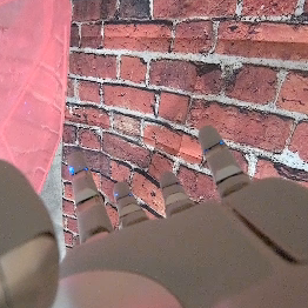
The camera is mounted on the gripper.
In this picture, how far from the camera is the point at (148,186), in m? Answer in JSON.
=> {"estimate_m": 0.693}
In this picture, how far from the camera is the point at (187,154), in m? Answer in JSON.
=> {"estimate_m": 0.608}
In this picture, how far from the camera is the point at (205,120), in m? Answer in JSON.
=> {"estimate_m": 0.578}
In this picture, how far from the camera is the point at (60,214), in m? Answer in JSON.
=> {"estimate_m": 0.996}
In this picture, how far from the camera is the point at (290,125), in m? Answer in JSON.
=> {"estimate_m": 0.496}
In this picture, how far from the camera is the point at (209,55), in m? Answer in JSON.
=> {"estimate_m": 0.561}
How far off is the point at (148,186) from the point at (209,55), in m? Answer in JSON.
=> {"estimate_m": 0.317}
